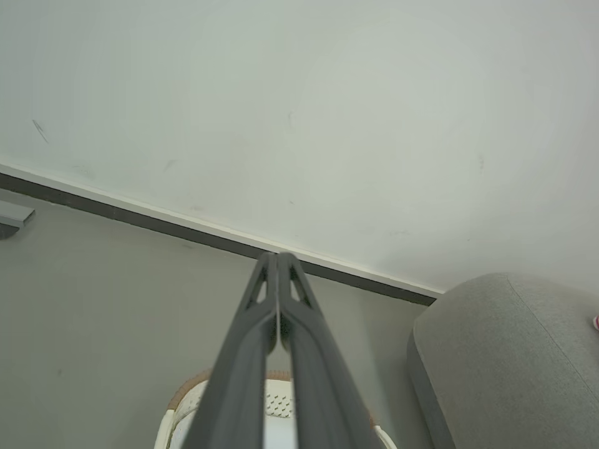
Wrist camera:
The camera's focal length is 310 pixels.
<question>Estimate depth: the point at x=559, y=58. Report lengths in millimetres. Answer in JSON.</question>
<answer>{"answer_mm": 579}</answer>
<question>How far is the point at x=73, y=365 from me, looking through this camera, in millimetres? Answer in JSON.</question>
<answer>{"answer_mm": 436}</answer>
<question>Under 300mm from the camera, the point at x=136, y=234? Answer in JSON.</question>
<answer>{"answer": false}</answer>
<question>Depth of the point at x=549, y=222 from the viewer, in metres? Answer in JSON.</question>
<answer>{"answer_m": 0.808}</answer>
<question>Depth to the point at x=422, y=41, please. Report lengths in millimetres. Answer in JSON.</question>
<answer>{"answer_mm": 548}</answer>
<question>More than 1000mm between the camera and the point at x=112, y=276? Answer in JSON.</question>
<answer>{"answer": false}</answer>
